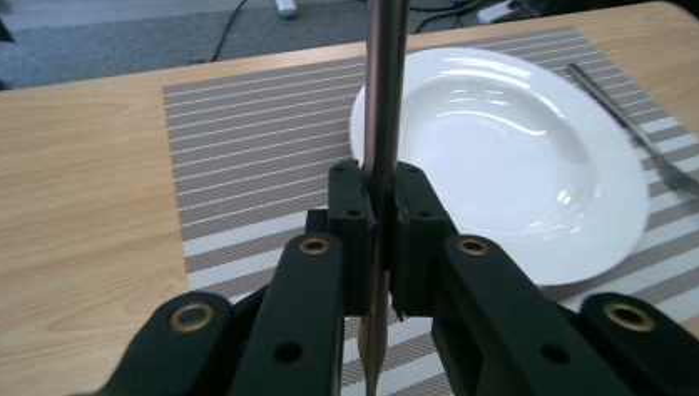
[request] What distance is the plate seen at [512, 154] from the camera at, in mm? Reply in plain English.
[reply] That's 290 millimeters.
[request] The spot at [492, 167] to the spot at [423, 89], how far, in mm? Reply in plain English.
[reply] Estimated: 83 millimeters.
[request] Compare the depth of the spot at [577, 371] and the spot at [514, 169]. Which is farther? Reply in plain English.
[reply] The spot at [514, 169] lies farther out.
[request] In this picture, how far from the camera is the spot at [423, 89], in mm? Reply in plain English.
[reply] Estimated at 295 millimeters.
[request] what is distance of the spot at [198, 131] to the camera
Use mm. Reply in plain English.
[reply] 286 millimeters.
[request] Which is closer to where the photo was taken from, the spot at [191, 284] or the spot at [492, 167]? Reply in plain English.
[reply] The spot at [191, 284], I think.
